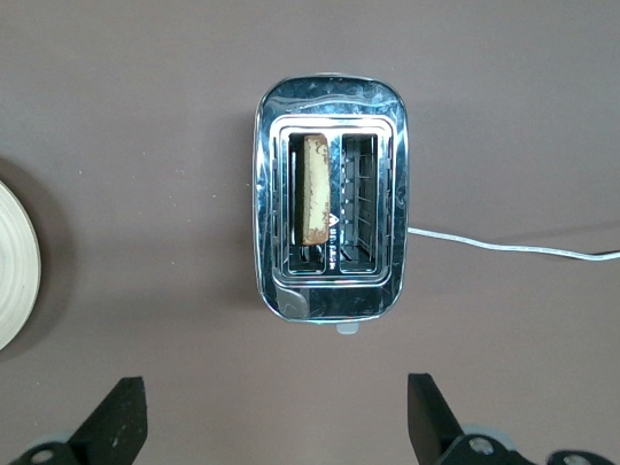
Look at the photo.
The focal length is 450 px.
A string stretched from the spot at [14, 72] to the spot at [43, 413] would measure 47.7 cm.
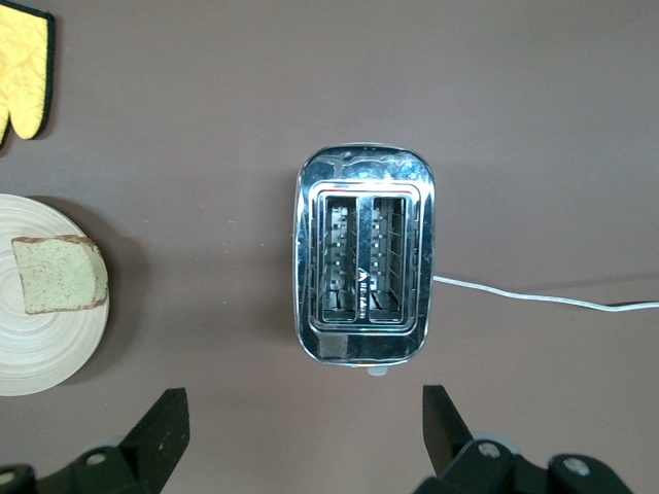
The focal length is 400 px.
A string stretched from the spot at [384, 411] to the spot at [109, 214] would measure 53.6 cm.
